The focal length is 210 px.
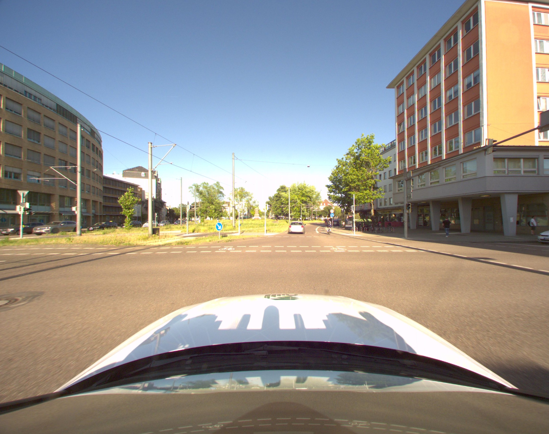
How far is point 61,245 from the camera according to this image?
39.7ft

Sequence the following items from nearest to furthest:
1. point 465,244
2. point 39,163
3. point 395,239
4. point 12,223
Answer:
point 465,244 → point 395,239 → point 12,223 → point 39,163

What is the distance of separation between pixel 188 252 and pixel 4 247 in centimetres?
1204

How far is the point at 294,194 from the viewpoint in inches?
3095

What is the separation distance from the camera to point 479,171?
19.2 metres

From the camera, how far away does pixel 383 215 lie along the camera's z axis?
40.6m

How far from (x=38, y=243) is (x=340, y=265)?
1796cm

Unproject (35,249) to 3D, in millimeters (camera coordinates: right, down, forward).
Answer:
(-12841, 1751, 10839)

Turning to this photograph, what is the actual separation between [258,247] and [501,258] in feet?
33.5

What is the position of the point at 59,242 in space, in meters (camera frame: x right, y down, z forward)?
(-14.36, 1.71, 13.48)

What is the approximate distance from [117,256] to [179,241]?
5.94 m

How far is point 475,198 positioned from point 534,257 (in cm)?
2331

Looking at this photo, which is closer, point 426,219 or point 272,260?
point 272,260

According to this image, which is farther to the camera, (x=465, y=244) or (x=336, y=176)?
(x=336, y=176)

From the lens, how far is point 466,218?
2319 cm

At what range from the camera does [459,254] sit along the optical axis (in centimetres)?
879

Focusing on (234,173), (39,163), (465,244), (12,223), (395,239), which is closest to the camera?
(465,244)

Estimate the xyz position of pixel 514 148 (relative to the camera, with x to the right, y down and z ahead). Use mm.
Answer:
(21299, -5988, 18548)

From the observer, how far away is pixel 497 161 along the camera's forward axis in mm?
19229

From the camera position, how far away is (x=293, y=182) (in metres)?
79.0

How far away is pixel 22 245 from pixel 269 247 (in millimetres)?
14767

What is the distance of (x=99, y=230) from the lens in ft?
94.8
